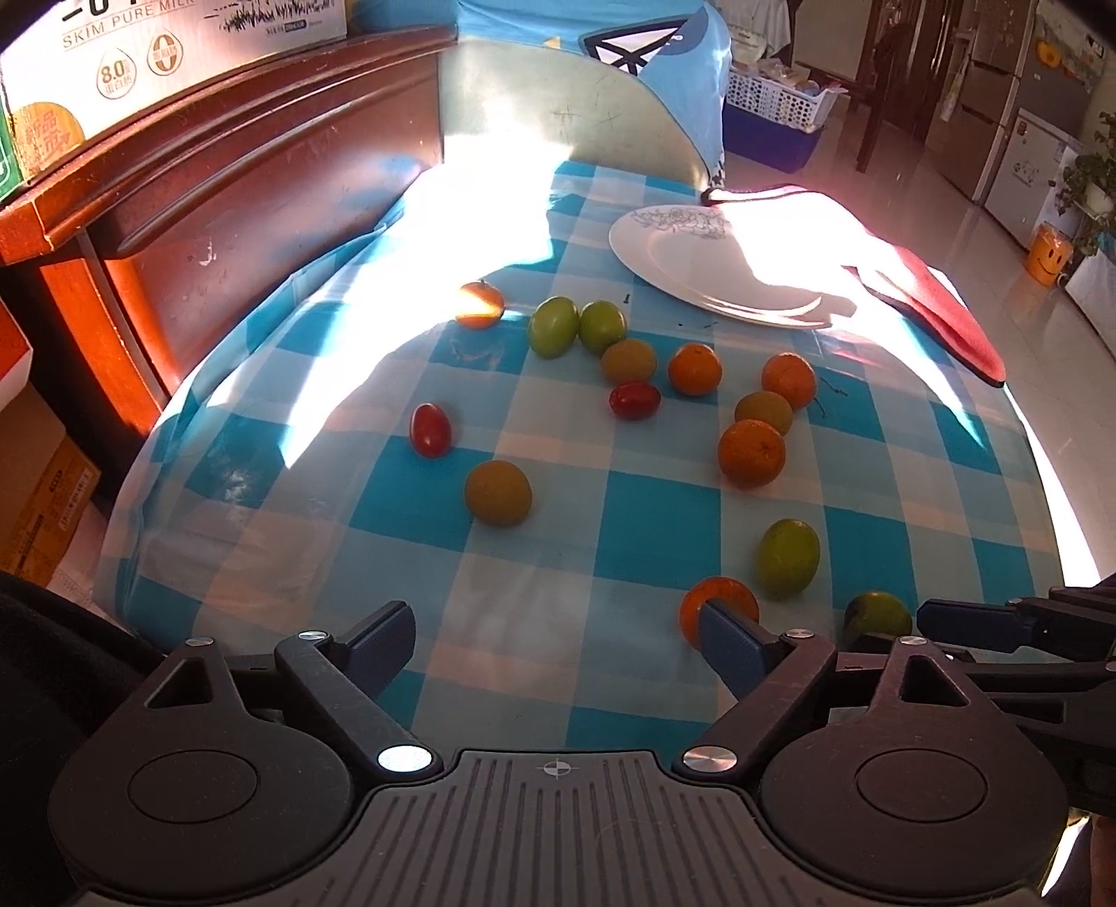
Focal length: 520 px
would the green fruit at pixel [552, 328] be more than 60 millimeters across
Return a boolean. False
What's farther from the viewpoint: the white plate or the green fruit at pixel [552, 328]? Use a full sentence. Of the white plate and the green fruit at pixel [552, 328], the more distant from the viewpoint is the white plate.
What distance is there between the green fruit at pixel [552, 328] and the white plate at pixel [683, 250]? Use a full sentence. From the green fruit at pixel [552, 328] to the white plate at pixel [683, 250] it is 181 millimeters.
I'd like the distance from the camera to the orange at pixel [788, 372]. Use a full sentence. From the lens, the orange at pixel [788, 372] is about 266 millimeters away.
